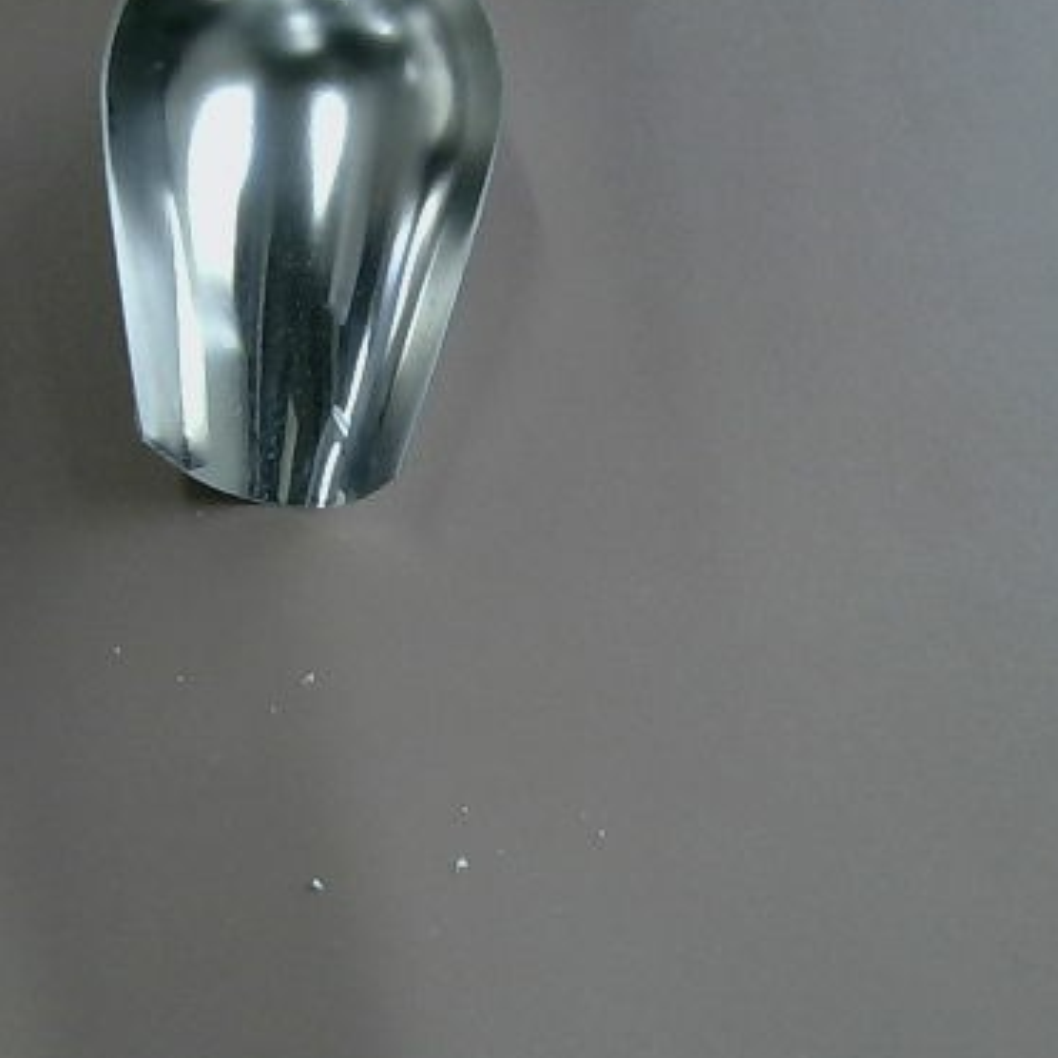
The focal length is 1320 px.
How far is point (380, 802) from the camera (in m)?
0.353
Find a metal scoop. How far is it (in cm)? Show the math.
Position in the image: (298, 186)
Edge pixels: (106, 188), (489, 188)
Size in the image = 489 − 106 = 383 px
Physical size ≈ 9.3 cm
Depth = focal length × physical size ÷ size in the image = 1320 × 9.3 ÷ 383 = 32.1 cm
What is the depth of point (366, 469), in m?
0.333
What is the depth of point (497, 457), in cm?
34.9
